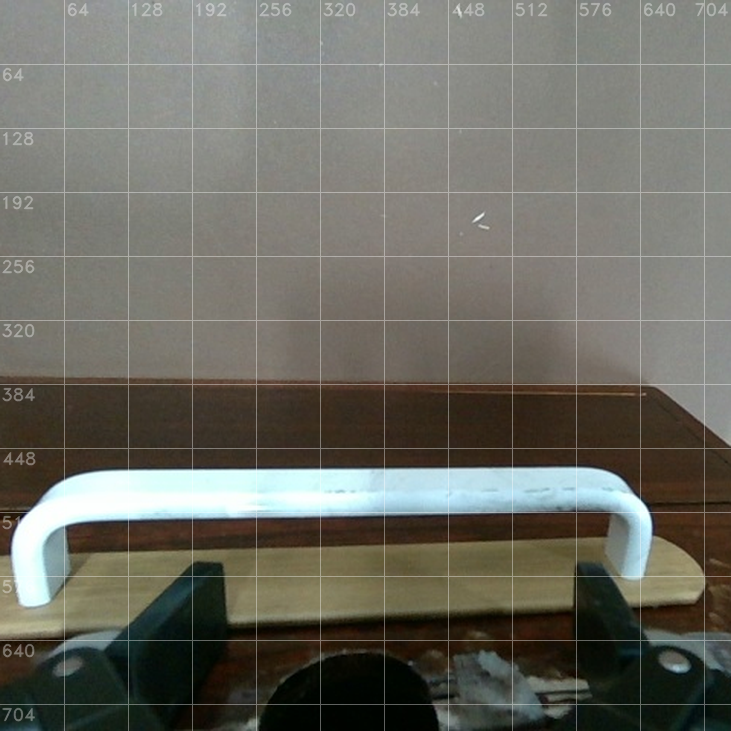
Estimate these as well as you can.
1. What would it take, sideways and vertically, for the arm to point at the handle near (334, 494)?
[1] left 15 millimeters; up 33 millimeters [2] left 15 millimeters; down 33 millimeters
[1] left 15 millimeters; up 33 millimeters
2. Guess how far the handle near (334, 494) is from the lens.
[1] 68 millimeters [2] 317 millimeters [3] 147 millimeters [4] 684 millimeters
[3] 147 millimeters
